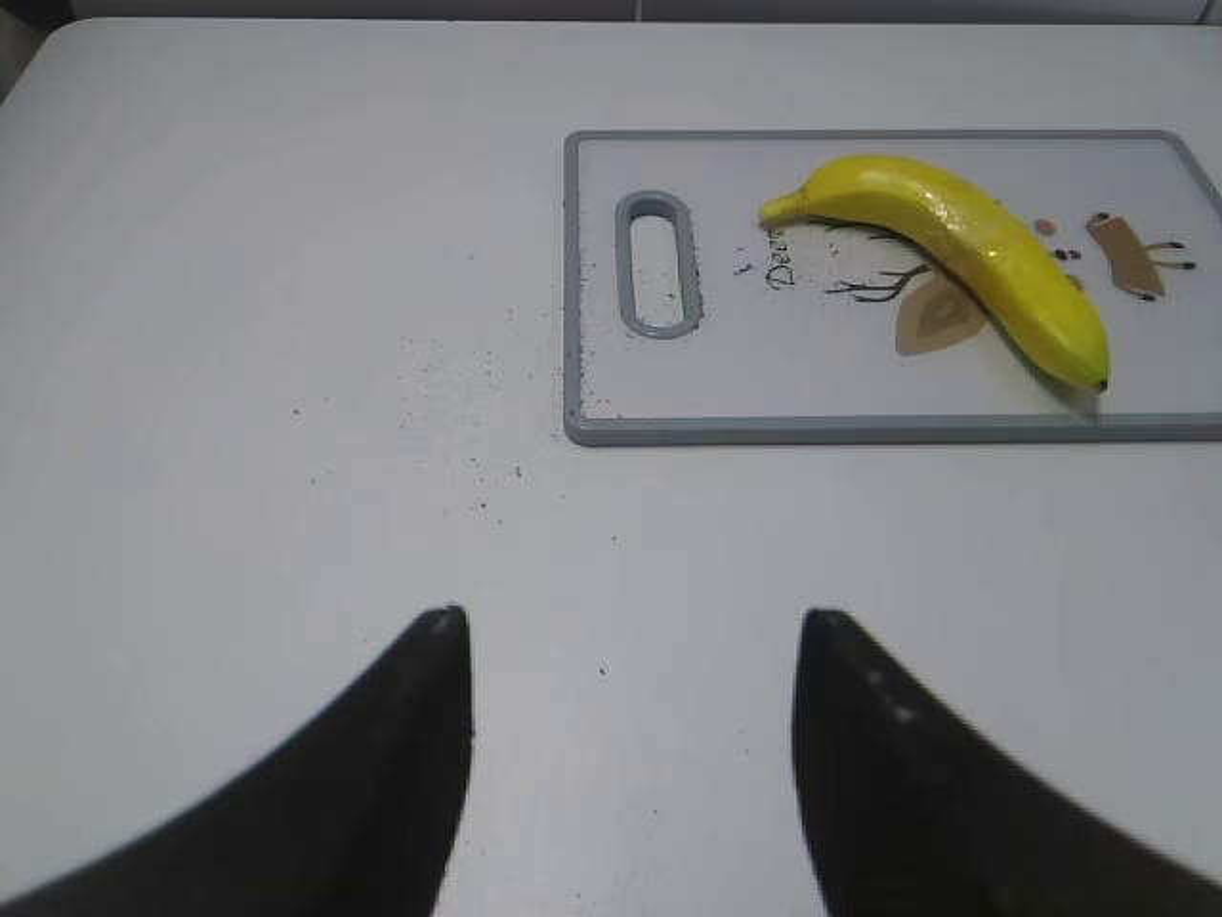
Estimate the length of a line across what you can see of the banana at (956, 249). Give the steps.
Real size ~ 16.4 cm
Opposite edges: (814, 175), (1104, 328)
Size in the image = sqrt((1104 - 814)**2 + (328 - 175)**2) = 328 px
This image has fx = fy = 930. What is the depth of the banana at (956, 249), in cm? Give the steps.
Distance from the camera = focal length * real size / size in the image = 930 * 16.4 / 328 = 46.5 cm
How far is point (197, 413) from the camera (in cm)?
43.3
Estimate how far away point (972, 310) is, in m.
0.465
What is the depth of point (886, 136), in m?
0.559
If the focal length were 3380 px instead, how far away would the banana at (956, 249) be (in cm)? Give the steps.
Distance from the camera = focal length * real size / size in the image = 3380 * 16.4 / 328 = 169.0 cm
